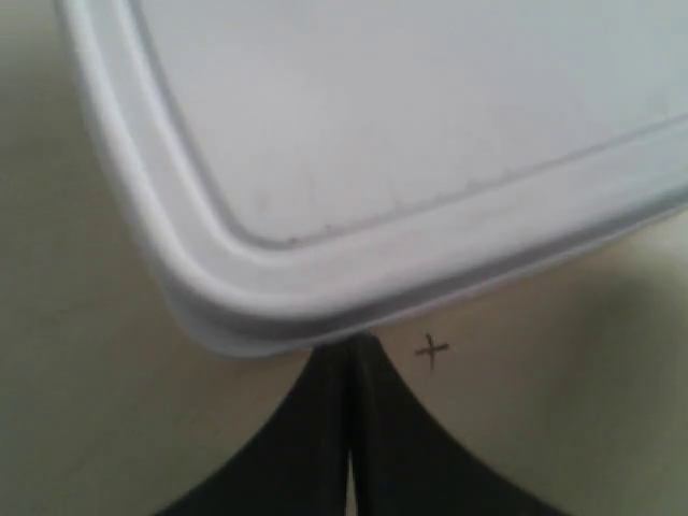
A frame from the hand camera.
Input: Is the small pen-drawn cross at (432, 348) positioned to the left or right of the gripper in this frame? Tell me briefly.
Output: My answer: right.
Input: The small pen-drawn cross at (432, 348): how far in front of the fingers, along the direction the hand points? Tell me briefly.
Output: Approximately 0.027 m.
